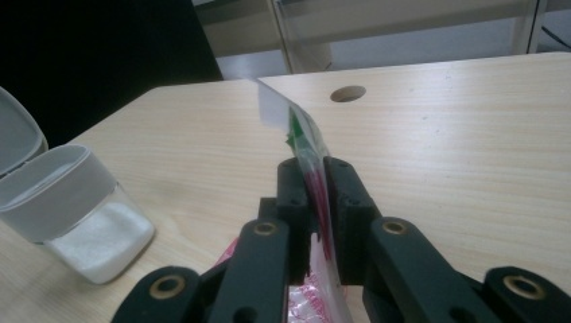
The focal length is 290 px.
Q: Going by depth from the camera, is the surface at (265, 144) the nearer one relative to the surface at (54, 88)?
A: yes
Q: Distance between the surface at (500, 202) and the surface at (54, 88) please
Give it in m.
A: about 1.335 metres
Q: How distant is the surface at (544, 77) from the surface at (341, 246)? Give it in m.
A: about 0.374 metres
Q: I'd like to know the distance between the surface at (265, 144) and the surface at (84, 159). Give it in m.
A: about 0.194 metres
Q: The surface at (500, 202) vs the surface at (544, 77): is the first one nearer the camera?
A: yes
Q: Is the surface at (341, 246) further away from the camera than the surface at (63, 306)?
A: no
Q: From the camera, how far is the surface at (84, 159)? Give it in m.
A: about 0.225 metres
